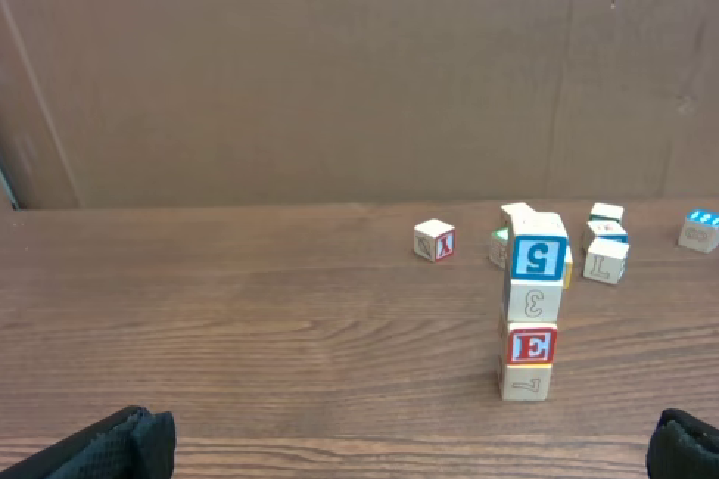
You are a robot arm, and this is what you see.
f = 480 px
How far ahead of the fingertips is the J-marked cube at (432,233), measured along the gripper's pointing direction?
~14.4 inches.

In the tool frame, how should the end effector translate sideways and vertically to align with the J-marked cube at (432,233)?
1.5 inches to the right; 4.2 inches down.

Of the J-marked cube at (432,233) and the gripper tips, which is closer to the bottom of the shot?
The gripper tips.

